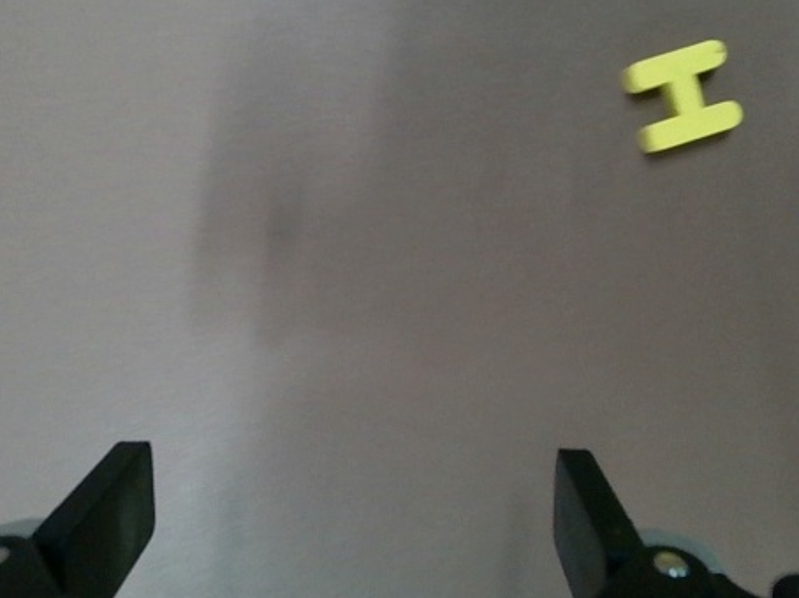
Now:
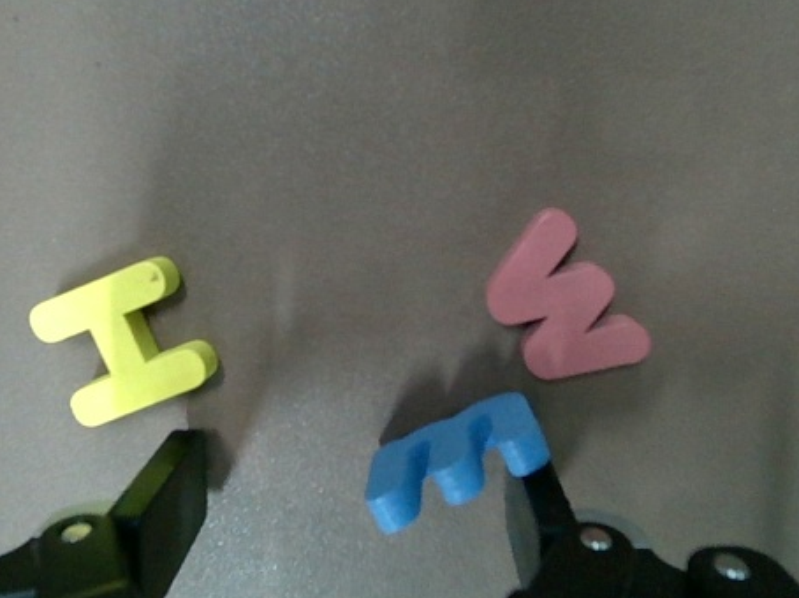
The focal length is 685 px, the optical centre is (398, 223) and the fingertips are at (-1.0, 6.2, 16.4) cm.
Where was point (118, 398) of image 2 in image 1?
[680, 131]
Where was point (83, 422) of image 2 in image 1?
[649, 149]
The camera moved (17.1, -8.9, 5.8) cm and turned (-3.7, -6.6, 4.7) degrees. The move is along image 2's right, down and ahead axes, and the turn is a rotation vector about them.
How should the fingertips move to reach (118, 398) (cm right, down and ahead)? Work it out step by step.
Same point in image 1: (680, 131)
Lens distortion: small
Corrected for the turn = (680, 131) rotated by (3.7, 6.6, -4.7) degrees = (770, 51)
Shift in x = 770 - 118 = 652 px
Pixels from centre = 770 - 398 = 372 px
Depth = (focal length · move right - pixels from centre · move ahead) / shift = (685 · 17.1 - 372 · 5.8) / 652 = (11713.5 - 2157.6) / 652 = 9555.9 / 652 = 14.7 cm
Right of the camera = (x - centre x) · depth / focal length = (118 - 398) · 14.7 / 685 = -6.0 cm
Down from the camera = (y - centre y) · depth / focal length = (398 - 223) · 14.7 / 685 = 3.8 cm
From the fingertips = (right, down, depth) - fingertips = (-6.0, 3.8, 14.7) - (-1.0, 6.2, 16.4) = (-5.0, -2.4, -1.7) cm
Would closing now pinch that exact spot? no
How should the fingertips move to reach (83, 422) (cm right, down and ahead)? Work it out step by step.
Same point in image 1: (649, 149)
Lens distortion: small
Corrected for the turn = (649, 149) rotated by (3.7, 6.6, -4.7) degrees = (737, 74)
Shift in x = 737 - 83 = 654 px
Pixels from centre = 737 - 398 = 339 px
Depth = (focal length · move right - pixels from centre · move ahead) / shift = (685 · 17.1 - 339 · 5.8) / 654 = (11713.5 - 1966.2) / 654 = 9747.3 / 654 = 14.9 cm
Right of the camera = (x - centre x) · depth / focal length = (83 - 398) · 14.9 / 685 = -6.9 cm
Down from the camera = (y - centre y) · depth / focal length = (422 - 223) · 14.9 / 685 = 4.3 cm
From the fingertips = (right, down, depth) - fingertips = (-6.9, 4.3, 14.9) - (-1.0, 6.2, 16.4) = (-5.9, -1.9, -1.5) cm
Would closing now pinch that exact spot? no
